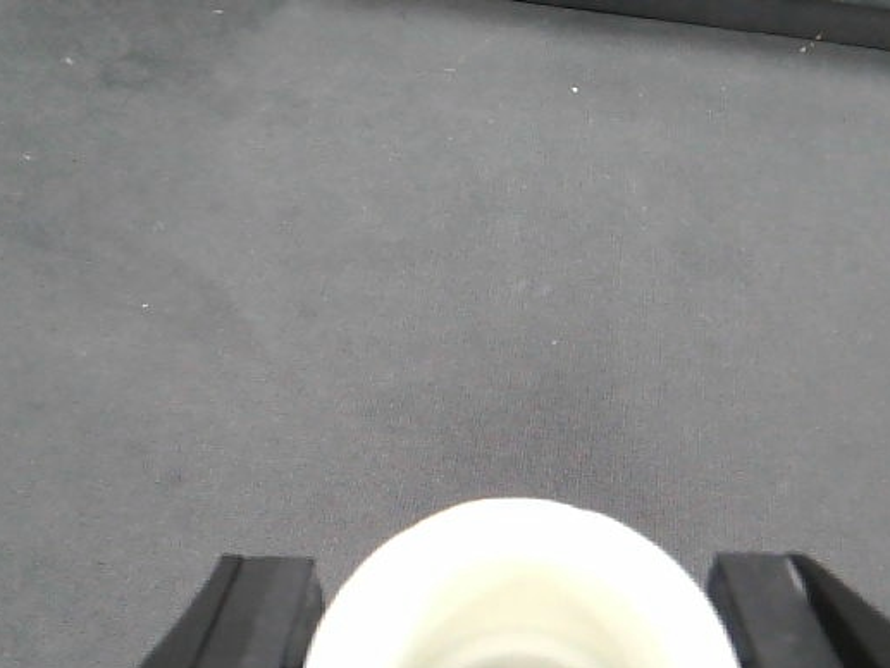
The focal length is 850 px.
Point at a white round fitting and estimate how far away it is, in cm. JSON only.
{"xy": [541, 594], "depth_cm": 11.6}
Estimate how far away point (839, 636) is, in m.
0.09
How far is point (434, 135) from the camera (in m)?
0.66
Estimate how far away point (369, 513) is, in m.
0.46
